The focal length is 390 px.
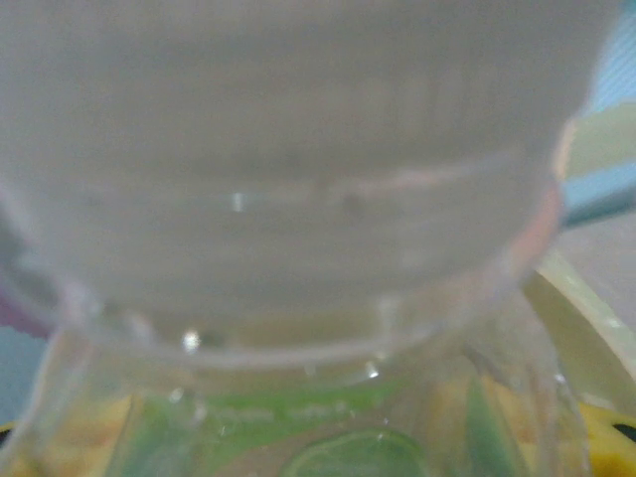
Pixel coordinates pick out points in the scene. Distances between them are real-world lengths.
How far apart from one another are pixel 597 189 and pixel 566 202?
3.2 centimetres

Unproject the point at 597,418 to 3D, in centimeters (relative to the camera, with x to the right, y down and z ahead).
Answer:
(4.9, 3.1, 6.6)

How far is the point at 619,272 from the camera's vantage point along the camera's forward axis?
1.347 feet

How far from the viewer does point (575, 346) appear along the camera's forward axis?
14.2 centimetres

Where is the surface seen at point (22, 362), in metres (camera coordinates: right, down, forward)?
(-0.204, 0.086, 0.272)

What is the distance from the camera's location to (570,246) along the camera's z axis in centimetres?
44.3

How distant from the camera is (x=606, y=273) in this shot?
0.415 metres

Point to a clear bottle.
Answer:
(298, 199)

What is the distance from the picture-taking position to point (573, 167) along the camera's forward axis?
39.3 cm

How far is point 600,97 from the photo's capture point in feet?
1.078

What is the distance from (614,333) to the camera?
13.2 cm

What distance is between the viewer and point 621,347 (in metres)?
0.129
